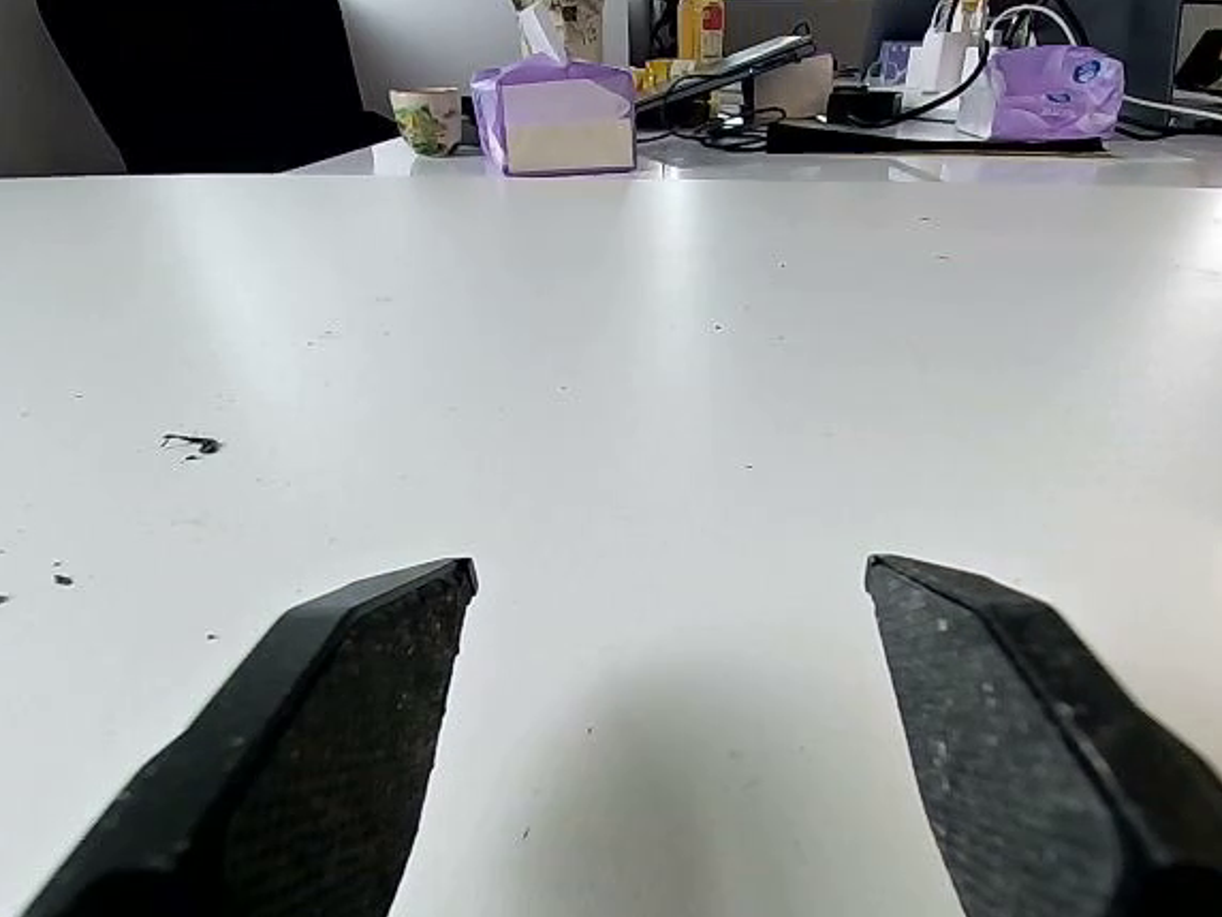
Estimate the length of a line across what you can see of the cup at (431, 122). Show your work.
Real span: about 5.6 cm
Endpoints: (398, 122), (460, 122)
Span in pixels = 460 - 398 = 62 px
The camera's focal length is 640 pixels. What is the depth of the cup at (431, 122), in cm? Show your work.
Distance = focal length * real span / span in pixels = 640 * 5.6 / 62 = 57.8 cm
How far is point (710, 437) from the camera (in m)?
0.181
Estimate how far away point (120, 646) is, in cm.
11.8
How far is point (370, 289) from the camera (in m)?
0.282
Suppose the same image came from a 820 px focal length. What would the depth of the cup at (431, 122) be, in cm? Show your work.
Distance = focal length * real span / span in pixels = 820 * 5.6 / 62 = 74.1 cm
